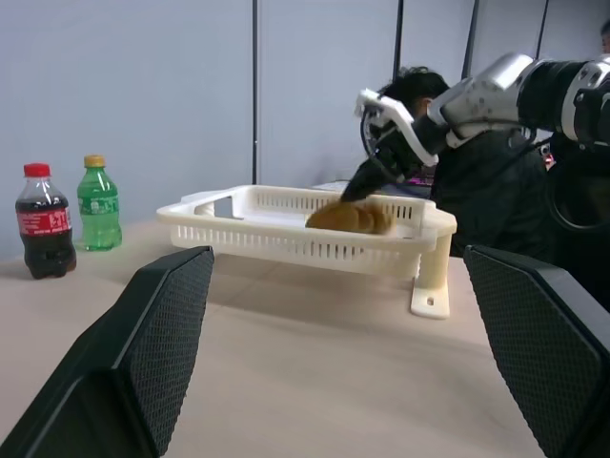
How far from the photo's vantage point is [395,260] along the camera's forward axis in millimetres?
393

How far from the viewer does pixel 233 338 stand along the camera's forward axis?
0.38 metres

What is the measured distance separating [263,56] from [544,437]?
1175 mm

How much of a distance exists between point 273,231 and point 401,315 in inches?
6.86

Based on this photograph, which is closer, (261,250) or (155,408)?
(155,408)

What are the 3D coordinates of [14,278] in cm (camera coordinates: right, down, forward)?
(-39.9, 6.4, 50.4)

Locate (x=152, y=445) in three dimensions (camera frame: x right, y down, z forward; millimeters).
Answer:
(-26, 37, 64)

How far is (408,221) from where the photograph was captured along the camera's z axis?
0.58 metres

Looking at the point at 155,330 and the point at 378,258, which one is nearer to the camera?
the point at 155,330

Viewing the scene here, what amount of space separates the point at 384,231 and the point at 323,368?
215 millimetres

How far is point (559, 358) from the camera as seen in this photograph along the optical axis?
64 mm

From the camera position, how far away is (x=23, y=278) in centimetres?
50.5

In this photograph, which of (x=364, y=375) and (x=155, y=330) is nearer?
(x=155, y=330)

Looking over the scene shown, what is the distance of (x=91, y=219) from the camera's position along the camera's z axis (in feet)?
1.95

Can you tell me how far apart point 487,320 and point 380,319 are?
0.34m

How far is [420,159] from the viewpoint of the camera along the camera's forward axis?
404 millimetres

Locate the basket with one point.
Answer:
[286,234]

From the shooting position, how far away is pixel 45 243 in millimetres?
491
